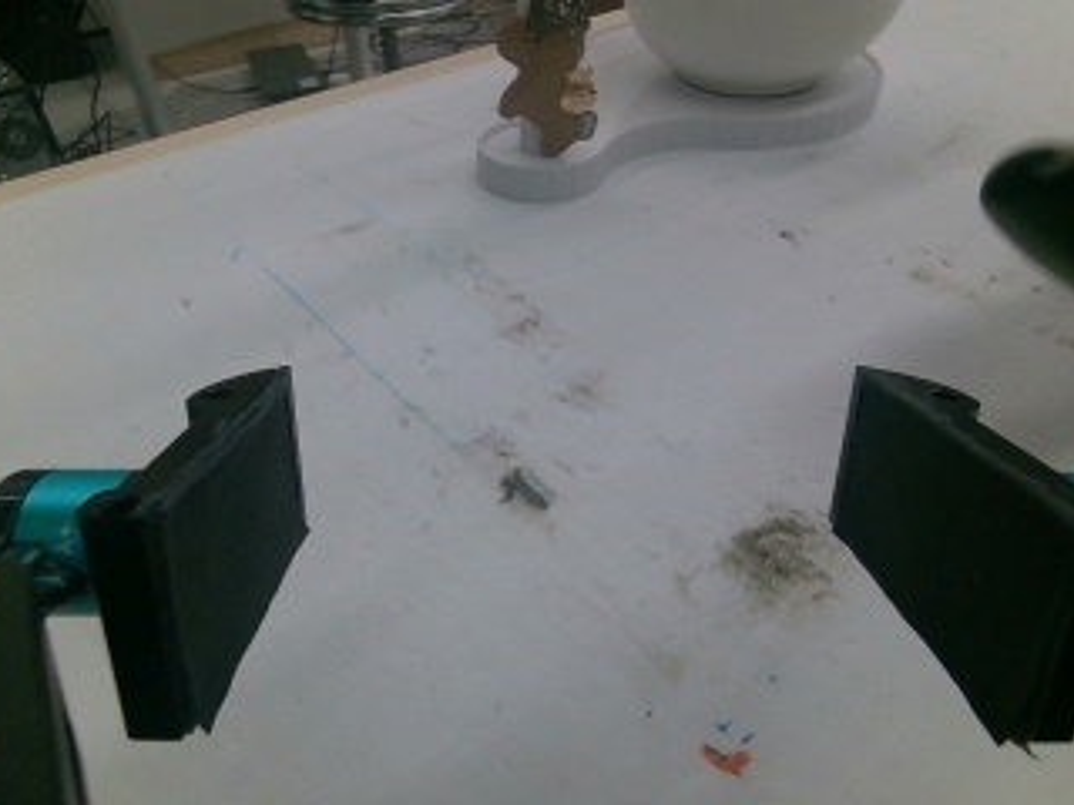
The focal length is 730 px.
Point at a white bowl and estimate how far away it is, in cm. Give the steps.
Position in the image: (743, 45)
Edge pixels: (649, 46), (864, 46)
Size in pixels = 864 - 649 = 215 px
Real size ≈ 9.7 cm
Distance = focal length × real size / size in pixels = 730 × 9.7 / 215 = 32.9 cm
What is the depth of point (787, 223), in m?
0.297
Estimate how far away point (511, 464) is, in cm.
19.9
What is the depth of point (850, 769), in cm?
13.7
